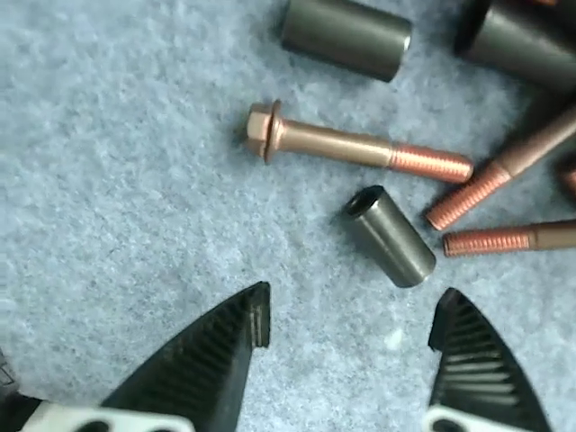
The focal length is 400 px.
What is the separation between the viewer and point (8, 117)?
0.444 ft

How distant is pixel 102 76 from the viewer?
130 mm

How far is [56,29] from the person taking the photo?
0.409ft

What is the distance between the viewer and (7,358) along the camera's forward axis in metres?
0.175

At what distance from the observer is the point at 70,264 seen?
158 millimetres

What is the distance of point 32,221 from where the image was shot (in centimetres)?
15.0

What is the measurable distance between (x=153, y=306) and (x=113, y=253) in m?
0.027

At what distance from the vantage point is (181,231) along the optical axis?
0.152 metres

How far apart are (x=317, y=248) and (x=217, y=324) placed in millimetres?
58

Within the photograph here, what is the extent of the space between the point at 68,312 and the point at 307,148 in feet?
0.396

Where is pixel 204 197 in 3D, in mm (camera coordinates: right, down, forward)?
(-34, -7, 146)

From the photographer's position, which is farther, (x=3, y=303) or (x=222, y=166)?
(x=3, y=303)

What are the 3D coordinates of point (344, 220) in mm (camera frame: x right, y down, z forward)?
(17, 1, 148)

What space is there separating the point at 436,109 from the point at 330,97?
0.035 metres

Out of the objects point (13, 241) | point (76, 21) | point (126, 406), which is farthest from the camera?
point (13, 241)

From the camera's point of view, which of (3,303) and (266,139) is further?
(3,303)

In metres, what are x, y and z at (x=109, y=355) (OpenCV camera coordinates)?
(-0.081, 0.060, 0.175)

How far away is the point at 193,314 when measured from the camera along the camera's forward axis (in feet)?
0.547

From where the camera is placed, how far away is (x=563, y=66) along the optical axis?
11.4cm

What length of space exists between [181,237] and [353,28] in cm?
9.3

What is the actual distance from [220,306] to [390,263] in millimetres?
60

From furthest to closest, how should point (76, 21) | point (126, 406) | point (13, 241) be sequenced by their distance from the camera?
point (13, 241)
point (76, 21)
point (126, 406)

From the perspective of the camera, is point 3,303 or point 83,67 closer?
point 83,67
